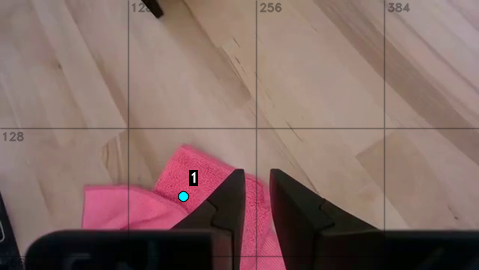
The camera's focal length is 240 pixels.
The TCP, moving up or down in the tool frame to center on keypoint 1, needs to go 8.4 cm down.
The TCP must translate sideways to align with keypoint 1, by 6.4 cm to the left.
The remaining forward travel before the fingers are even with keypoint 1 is 11.0 cm.
